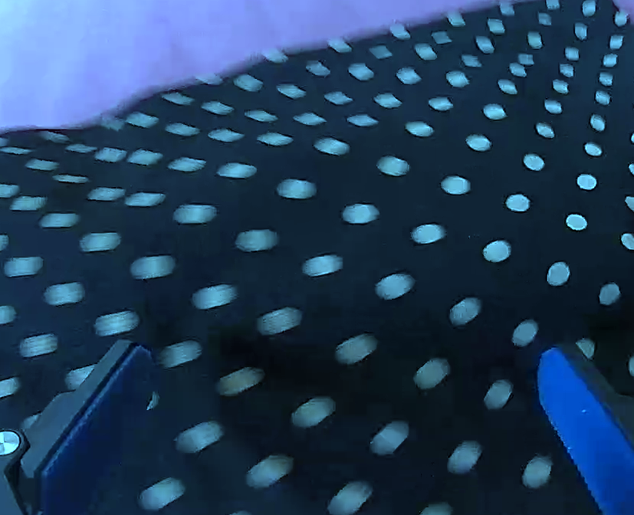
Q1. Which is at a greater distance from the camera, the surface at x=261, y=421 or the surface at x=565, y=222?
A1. the surface at x=565, y=222

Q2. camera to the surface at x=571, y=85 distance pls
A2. 0.208 meters

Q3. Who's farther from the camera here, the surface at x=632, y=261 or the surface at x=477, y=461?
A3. the surface at x=632, y=261

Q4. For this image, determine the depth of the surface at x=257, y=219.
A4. 0.164 meters

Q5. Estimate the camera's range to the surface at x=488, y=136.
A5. 0.186 meters

